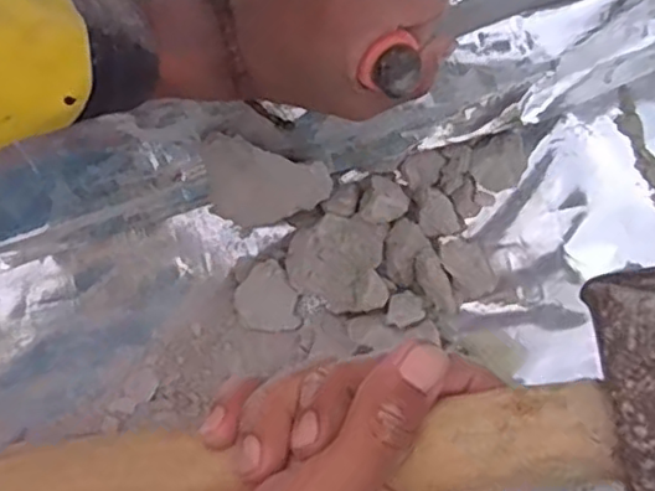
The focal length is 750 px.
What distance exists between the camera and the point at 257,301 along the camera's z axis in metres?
0.508

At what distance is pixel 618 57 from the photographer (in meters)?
0.433

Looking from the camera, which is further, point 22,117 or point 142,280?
point 142,280

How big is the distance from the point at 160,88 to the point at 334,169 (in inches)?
6.78

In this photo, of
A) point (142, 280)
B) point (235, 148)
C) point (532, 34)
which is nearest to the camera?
point (532, 34)

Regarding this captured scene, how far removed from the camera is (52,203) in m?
0.509

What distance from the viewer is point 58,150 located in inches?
19.17

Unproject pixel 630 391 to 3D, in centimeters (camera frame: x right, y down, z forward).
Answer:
(8.9, 4.3, 21.3)

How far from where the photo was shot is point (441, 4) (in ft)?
1.100

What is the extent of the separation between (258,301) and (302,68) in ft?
0.667

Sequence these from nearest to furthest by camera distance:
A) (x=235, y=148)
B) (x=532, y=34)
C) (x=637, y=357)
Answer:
(x=637, y=357) → (x=532, y=34) → (x=235, y=148)

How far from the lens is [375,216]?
48.9cm

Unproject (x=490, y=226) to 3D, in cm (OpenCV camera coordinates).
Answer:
(10.9, -1.3, 49.1)

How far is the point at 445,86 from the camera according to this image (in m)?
0.451

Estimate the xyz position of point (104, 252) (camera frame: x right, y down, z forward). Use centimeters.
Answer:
(-15.2, 0.4, 53.3)

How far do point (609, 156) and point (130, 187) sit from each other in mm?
314

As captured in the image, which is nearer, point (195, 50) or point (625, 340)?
point (625, 340)

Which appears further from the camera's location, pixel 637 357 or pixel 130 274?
pixel 130 274

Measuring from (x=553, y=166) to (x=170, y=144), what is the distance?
0.822ft

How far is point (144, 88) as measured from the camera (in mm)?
346

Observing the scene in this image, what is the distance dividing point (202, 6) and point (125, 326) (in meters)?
0.259

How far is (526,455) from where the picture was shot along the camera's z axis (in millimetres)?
228

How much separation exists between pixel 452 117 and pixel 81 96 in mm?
226
